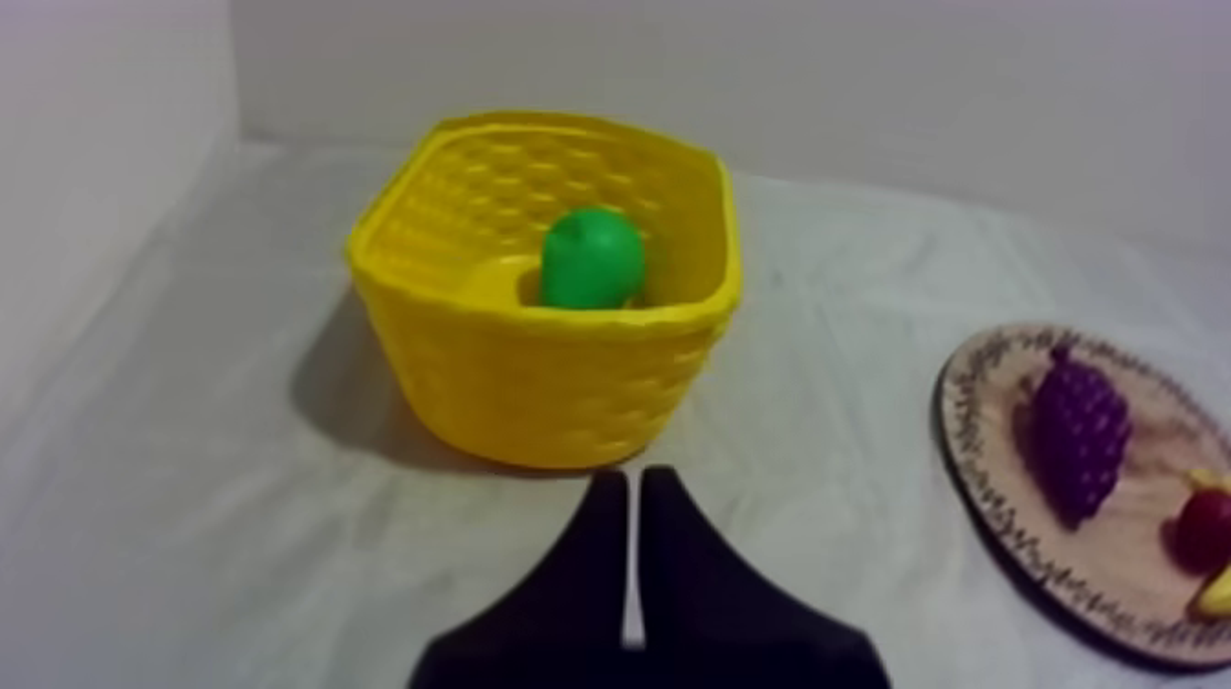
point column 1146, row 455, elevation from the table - 0.000 metres
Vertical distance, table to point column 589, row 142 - 0.095 metres
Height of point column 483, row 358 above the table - 0.084 metres
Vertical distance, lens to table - 0.285 metres
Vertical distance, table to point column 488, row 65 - 0.089 metres
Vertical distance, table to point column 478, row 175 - 0.071 metres
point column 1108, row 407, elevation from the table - 0.049 metres
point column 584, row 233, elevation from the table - 0.067 metres
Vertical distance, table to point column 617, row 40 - 0.122 metres
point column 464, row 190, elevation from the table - 0.066 metres
